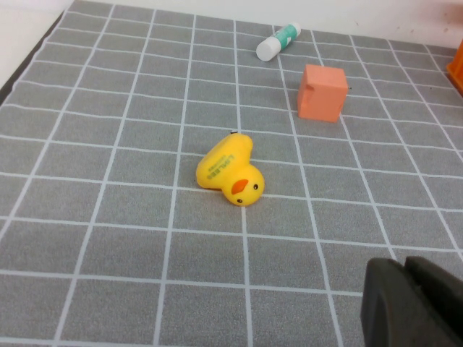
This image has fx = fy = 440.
Measure the width of the rubber duck at (230, 173) from the image.
(a) 45 millimetres
(b) 87 millimetres
a
